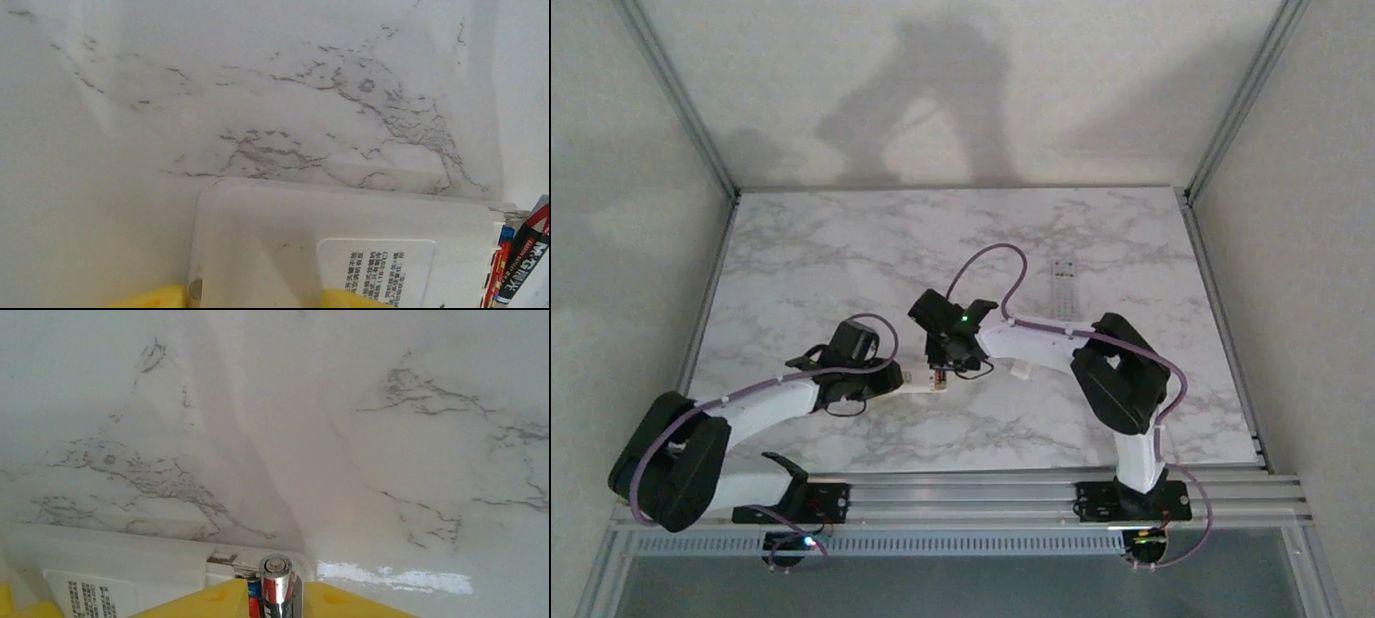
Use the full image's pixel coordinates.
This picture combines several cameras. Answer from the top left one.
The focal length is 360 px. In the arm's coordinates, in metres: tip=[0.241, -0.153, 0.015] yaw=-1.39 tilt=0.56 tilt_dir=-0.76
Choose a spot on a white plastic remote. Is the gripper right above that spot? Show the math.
White plastic remote: at (263, 251)
Going straight down, the gripper lands at: (256, 306)
Error right in the image ~ -0.004 m
Error up in the image ~ 0.019 m
Image right, in the arm's axes = (cos(yaw), sin(yaw)) = (cos(-1.39), sin(-1.39)) = (0.180, -0.984)
Image up, in the arm's axes = (-sin(yaw), cos(yaw)) = (0.984, 0.180)
Move = error right * image right + error up * image up = -0.004 * (0.180, -0.984) + 0.019 * (0.984, 0.180) = (0.018, 0.007) m
Target = tip + move = (0.241, -0.153) + (0.018, 0.007) = (0.259, -0.146) m
Length of the move = sqrt(0.018**2 + 0.007**2) = 0.019 m
Lined up (within 0.02 m)? 0.019 < 0.02, so yes
